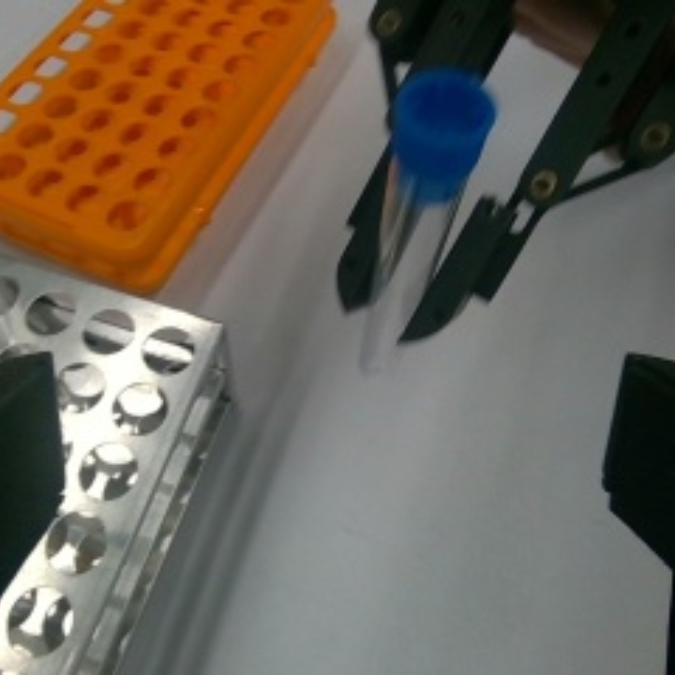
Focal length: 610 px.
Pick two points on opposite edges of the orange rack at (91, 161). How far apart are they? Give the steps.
True size ≈ 12.7 cm
Edges: (44, 41), (238, 169)
Size in pixels = √((238 - 44)² + (169 - 41)²) = 232 px
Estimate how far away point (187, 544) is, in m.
0.258
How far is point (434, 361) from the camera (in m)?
0.298
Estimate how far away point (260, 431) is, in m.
0.281
